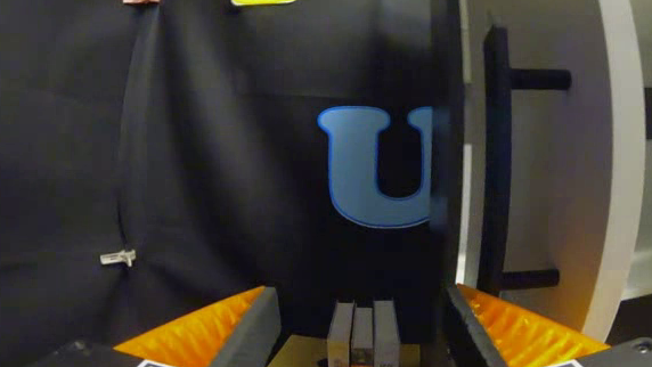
The z-distance from the camera to the spot at pixel column 197, row 347 is 10.4 cm.
The z-distance from the camera to the spot at pixel column 299, row 184 is 69.8 cm.
The z-distance from the camera to the spot at pixel column 268, row 106 is 69.0 cm.
